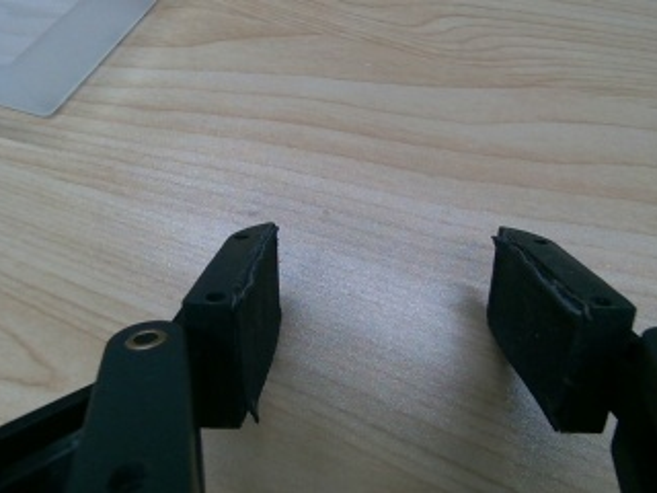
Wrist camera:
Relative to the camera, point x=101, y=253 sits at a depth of 12.1 cm.
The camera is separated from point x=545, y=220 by 12.1 cm.
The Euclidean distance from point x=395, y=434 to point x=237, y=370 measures 4.4 cm.
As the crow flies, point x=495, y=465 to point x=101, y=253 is 10.9 cm.
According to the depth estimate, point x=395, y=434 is 9.6 cm from the camera.
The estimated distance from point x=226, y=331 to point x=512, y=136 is 11.0 cm.
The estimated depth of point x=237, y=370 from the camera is 7.0 cm.
